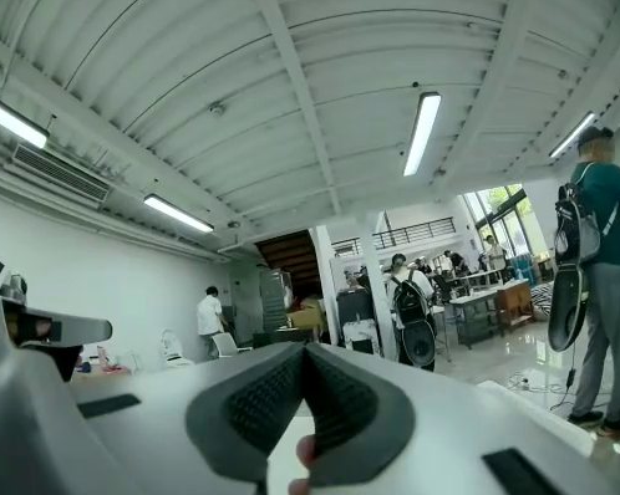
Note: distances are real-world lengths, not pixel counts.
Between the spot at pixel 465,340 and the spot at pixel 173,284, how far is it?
About 5.2 m.
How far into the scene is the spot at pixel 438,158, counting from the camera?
About 2.4 m.
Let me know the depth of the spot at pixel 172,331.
About 2.7 m.
